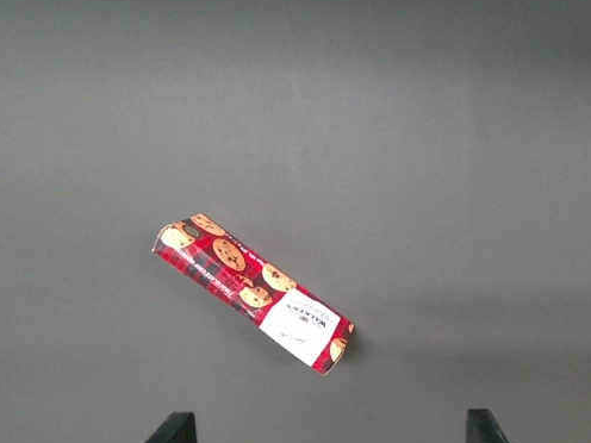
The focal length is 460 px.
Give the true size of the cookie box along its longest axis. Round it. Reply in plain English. Probably 24cm.
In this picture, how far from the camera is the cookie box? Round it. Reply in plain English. Close to 49cm.
